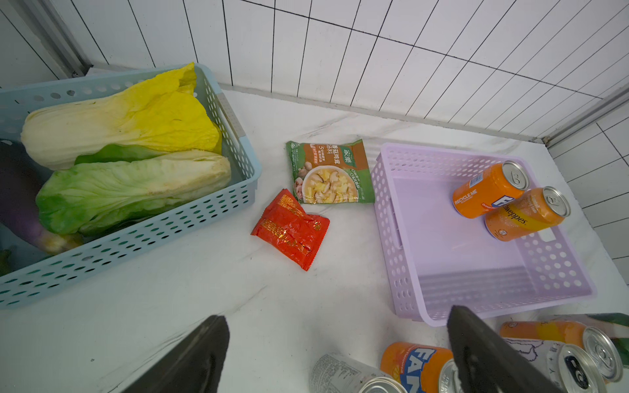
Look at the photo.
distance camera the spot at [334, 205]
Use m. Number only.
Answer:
0.383
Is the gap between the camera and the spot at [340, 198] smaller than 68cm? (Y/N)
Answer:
Y
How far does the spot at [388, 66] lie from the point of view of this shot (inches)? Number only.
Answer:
17.7
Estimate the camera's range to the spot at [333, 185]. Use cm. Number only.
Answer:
38.3
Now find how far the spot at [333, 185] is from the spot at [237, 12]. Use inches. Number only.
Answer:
12.0
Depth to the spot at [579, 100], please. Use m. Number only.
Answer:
0.565
